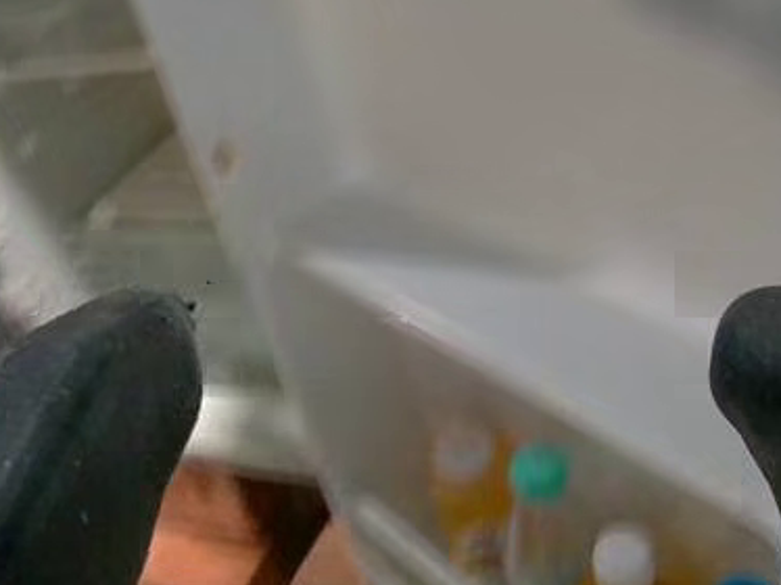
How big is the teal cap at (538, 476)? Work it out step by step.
Physical size ≈ 3.1 cm
Endpoints: (538, 443), (538, 500)
Size in pixels = 500 − 443 = 57 px
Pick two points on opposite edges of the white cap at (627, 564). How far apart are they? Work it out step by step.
Physical size ≈ 2.9 cm
Endpoints: (594, 564), (654, 564)
Size in pixels = 654 − 594 = 60 px
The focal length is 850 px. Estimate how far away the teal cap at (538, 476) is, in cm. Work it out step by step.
Depth = focal length × physical size / size in pixels = 850 × 3.1 / 57 = 46.2 cm
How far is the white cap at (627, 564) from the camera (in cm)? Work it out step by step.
Depth = focal length × physical size / size in pixels = 850 × 2.9 / 60 = 41.1 cm
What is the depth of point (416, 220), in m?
0.452
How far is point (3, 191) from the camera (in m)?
0.796
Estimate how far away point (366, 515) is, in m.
0.597
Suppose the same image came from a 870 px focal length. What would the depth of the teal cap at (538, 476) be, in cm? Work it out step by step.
Depth = focal length × physical size / size in pixels = 870 × 3.1 / 57 = 47.3 cm
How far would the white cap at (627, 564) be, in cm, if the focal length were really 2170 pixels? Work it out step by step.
Depth = focal length × physical size / size in pixels = 2170 × 2.9 / 60 = 104.9 cm
